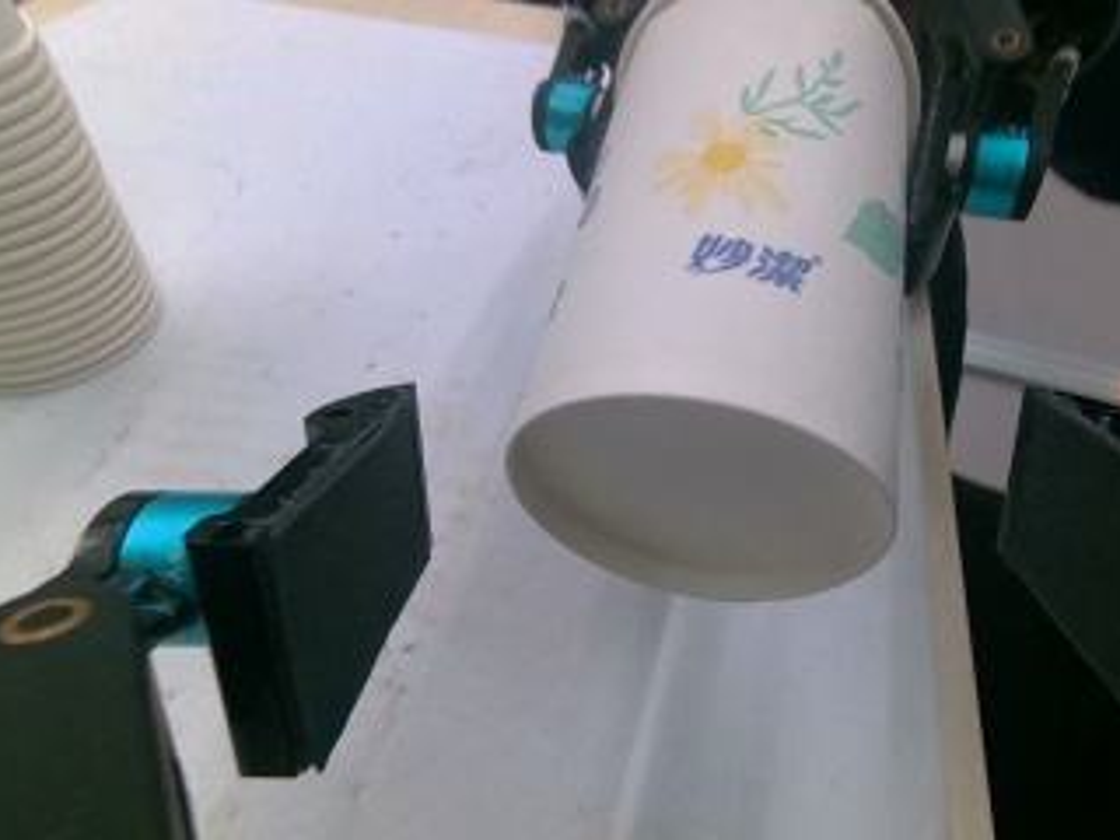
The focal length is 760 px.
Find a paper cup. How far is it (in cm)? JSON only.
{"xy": [705, 439], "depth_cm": 10.4}
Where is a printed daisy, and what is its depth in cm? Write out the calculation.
Location: (726, 166)
Edge pixels: (655, 166), (781, 161)
Apparent span = sqrt((781 - 655)**2 + (166 - 161)**2) = 126 px
Real span ~ 2.0 cm
Distance = focal length * real span / apparent span = 760 * 2.0 / 126 = 12.1 cm
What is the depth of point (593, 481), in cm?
11.7
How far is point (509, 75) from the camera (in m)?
0.45
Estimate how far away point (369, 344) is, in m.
0.28
